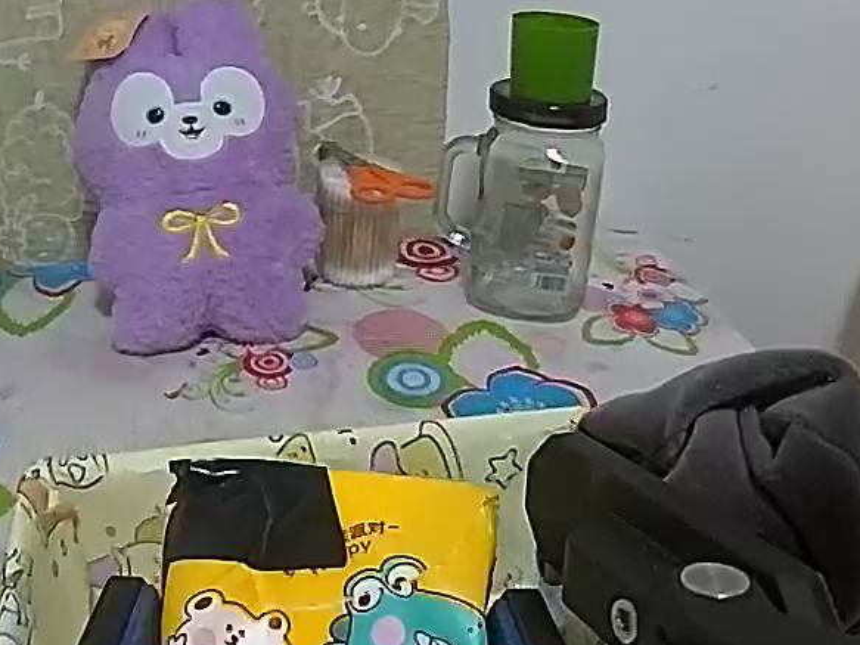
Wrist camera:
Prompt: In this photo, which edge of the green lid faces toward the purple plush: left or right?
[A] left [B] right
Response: [A]

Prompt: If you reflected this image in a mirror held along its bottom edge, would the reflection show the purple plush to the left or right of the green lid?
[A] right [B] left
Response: [B]

